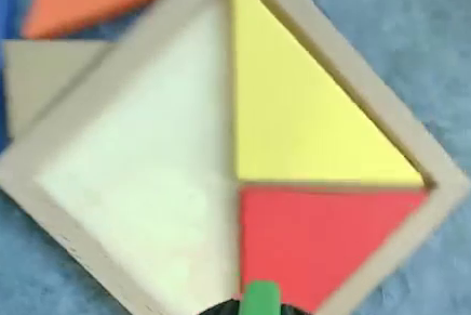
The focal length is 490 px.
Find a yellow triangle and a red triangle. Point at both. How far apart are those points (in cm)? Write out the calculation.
Yellow triangle: at (296, 117), depth ≈ 17.1 cm
Red triangle: at (307, 236), depth ≈ 17.3 cm
Difference in the image plane ≈ 4.2 cm
Depth difference = 17.3 − 17.1 = 0.2 cm
Distance = √(difference in the image plane² + depth difference²) = √(4.2² + 0.2²) = 4.2 cm
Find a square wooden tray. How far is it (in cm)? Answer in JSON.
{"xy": [145, 181], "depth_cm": 17.0}
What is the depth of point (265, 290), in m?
0.12
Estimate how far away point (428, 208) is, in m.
0.18
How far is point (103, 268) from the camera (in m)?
0.17
